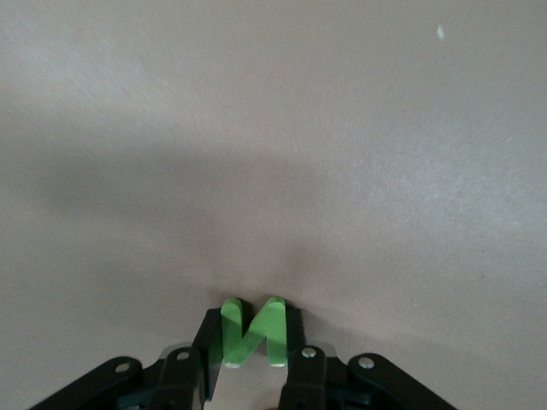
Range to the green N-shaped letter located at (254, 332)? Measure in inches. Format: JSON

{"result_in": 5.9}

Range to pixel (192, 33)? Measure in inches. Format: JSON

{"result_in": 5.9}

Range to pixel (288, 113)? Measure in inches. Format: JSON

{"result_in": 5.9}

